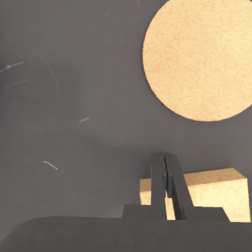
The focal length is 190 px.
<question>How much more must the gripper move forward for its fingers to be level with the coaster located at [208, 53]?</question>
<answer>About 0.008 metres.</answer>
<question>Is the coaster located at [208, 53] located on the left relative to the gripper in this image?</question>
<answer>No.</answer>
